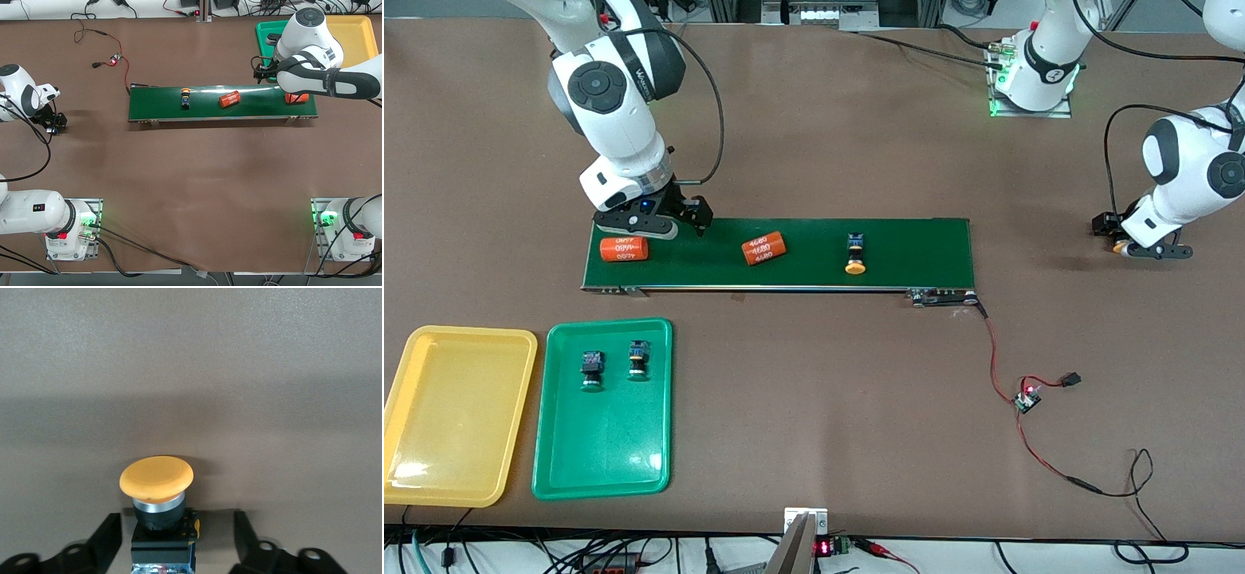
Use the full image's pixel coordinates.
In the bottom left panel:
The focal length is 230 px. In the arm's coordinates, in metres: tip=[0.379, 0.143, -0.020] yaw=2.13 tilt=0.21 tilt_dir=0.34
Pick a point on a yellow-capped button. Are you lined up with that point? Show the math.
Yellow-capped button: at (157, 494)
Spot straight below the gripper: (178, 520)
Error right in the picture ≈ -0.004 m
Error up in the picture ≈ 0.046 m
Picture right, in the arm's axes = (cos(yaw), sin(yaw)) = (cos(2.13), sin(2.13)) = (-0.531, 0.848)
Picture up, in the arm's axes = (-sin(yaw), cos(yaw)) = (-0.848, -0.531)
Move = error right × picture right + error up × picture up = -0.004 × (-0.531, 0.848) + 0.046 × (-0.848, -0.531) = (-0.037, -0.028) m
Target = tip + move = (0.379, 0.143) + (-0.037, -0.028) = (0.342, 0.115) m
Length of the move = √((-0.037)² + (-0.028)²) = 0.046 m
Lined up (within 0.02 m)? 0.046 ≥ 0.02, so no
